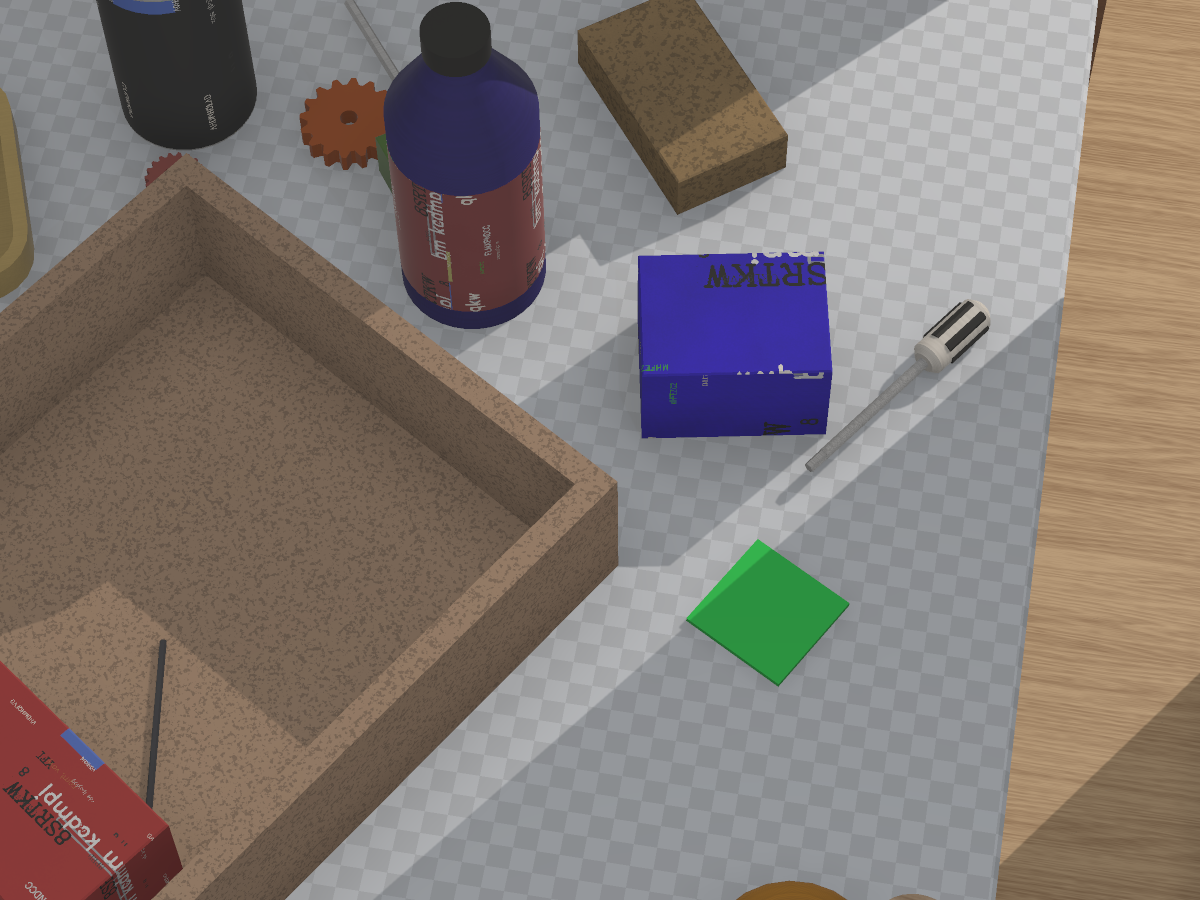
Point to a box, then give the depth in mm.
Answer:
[733, 345], 1346 mm

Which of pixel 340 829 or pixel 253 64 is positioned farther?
pixel 253 64

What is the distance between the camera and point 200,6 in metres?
1.38

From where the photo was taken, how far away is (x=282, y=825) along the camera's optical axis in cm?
122.1

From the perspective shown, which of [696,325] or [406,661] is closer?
[406,661]

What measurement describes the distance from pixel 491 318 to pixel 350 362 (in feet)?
0.25

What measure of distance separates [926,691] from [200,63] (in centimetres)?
44.3

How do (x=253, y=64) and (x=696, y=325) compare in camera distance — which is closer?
(x=696, y=325)

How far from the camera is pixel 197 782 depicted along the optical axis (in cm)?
129.8

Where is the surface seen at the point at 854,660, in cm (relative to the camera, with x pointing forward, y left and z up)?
(132.8, -11.1, -9.2)

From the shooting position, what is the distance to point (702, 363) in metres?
1.34

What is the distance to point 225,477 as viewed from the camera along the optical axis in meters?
1.37

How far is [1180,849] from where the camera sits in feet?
7.12

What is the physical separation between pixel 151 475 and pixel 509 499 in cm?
16.4

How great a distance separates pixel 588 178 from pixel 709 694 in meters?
0.28

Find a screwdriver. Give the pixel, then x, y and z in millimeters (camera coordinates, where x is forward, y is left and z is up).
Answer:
[928, 358], at (1389, -150, 42)

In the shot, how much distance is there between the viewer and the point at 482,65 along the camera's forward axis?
128.3cm

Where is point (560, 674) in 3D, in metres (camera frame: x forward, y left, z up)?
(1.326, 0.017, -0.098)

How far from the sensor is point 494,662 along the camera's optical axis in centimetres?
130.2
